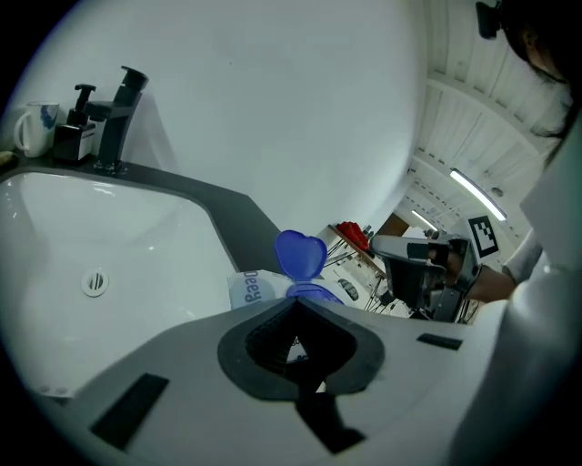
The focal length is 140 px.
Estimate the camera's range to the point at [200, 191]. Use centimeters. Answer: 28.9
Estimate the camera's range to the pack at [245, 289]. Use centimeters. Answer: 13.4
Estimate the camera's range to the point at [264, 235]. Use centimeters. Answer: 30.5
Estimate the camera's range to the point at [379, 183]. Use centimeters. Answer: 143.7
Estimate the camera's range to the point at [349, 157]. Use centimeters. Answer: 73.4
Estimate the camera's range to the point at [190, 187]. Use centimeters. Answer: 27.3
